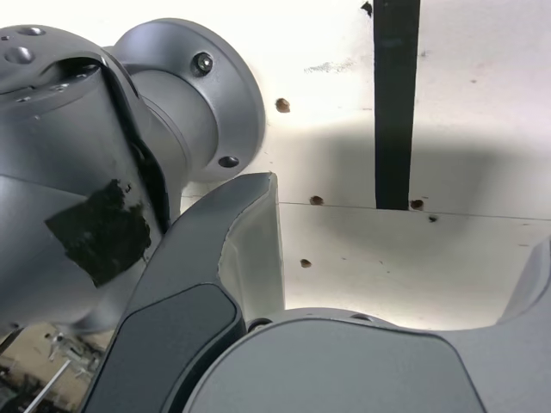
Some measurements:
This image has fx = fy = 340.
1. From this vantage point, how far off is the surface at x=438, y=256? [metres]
0.230 m
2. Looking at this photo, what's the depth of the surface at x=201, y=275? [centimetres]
7.7 cm
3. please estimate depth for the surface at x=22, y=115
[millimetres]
94 mm
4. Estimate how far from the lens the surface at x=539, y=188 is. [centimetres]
18.0 cm
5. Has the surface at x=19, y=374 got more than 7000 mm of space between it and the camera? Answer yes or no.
no
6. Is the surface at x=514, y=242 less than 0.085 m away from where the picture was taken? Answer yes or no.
no
